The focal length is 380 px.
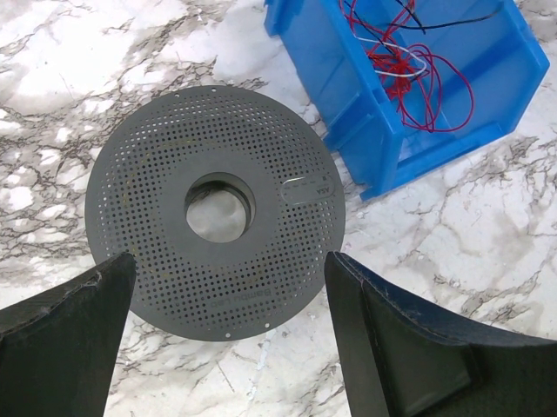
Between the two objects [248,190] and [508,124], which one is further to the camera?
[508,124]

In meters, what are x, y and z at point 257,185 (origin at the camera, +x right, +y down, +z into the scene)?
(-0.017, -0.018, 0.296)

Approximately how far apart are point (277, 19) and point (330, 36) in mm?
94

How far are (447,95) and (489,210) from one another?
128 millimetres

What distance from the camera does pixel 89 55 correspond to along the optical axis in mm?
352

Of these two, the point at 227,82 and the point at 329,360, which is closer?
the point at 329,360

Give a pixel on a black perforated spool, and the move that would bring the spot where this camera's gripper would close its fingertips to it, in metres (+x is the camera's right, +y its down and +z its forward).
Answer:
(164, 199), offset (-0.067, -0.027, 0.131)

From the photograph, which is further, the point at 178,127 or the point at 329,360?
the point at 329,360

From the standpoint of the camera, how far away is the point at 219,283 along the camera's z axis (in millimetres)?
277

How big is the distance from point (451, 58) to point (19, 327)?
1.356 ft

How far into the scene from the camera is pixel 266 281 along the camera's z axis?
0.933ft

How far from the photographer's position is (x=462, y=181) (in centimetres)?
41.1

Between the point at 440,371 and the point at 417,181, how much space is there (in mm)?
358

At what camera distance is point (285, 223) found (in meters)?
0.299

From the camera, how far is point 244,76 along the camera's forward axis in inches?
14.98

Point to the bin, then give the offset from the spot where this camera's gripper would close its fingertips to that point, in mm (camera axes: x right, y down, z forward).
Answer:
(364, 122), offset (84, -87, 147)

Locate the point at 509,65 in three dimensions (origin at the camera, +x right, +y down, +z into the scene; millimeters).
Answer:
(193, -120, 330)

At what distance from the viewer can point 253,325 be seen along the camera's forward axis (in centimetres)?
27.8

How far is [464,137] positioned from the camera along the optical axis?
0.355m
